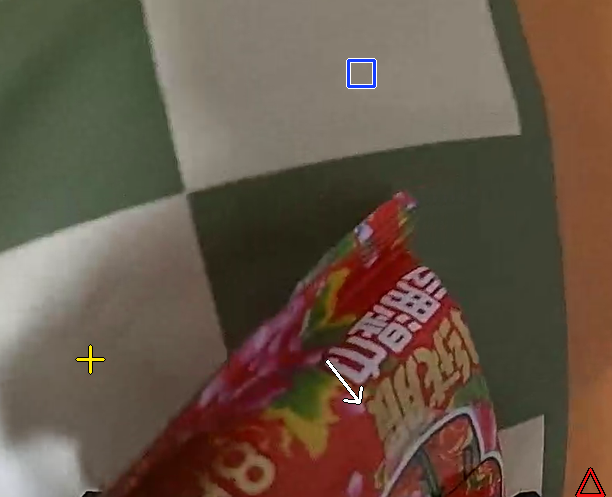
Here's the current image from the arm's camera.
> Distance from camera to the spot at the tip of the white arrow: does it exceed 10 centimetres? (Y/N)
N
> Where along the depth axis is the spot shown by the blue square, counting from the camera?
9.5 centimetres
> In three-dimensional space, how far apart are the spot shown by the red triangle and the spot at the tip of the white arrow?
10.2 centimetres
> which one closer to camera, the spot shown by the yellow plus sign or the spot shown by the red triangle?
The spot shown by the yellow plus sign
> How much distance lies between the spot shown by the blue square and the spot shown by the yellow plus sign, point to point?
8.1 centimetres
